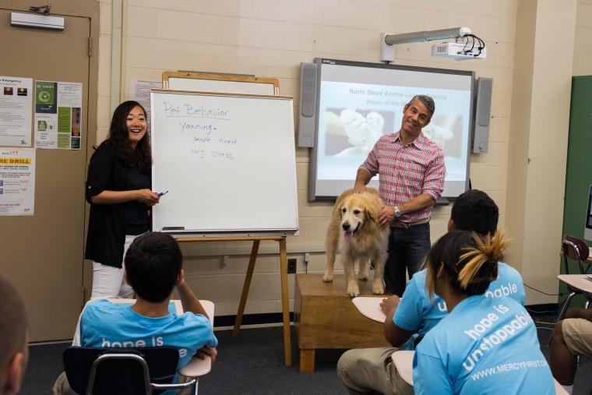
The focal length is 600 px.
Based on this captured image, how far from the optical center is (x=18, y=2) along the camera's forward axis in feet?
12.7

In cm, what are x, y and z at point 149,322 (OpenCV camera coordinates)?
(-46, 39, 190)

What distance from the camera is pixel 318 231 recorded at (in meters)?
4.74

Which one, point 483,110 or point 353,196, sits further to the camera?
point 483,110

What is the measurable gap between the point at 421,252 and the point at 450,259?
1.91 metres

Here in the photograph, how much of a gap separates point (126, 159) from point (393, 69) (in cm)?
230

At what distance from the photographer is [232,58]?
441cm

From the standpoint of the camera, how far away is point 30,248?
4.05m

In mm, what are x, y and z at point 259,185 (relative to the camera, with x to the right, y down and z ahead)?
(-242, -81, 3934)

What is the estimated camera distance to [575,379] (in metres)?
3.79

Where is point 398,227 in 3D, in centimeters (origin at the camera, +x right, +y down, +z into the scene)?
(62, 18, 364)

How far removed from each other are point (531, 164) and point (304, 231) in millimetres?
2036

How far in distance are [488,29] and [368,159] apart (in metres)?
2.03

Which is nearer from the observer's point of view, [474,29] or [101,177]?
[101,177]

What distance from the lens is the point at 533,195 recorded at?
5.13 metres

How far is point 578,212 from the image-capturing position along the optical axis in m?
5.11

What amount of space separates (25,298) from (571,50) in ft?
15.5

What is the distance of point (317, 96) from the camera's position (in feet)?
15.1

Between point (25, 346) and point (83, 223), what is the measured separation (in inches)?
137

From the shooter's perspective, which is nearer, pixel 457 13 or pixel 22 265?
pixel 22 265

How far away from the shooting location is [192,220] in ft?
12.3
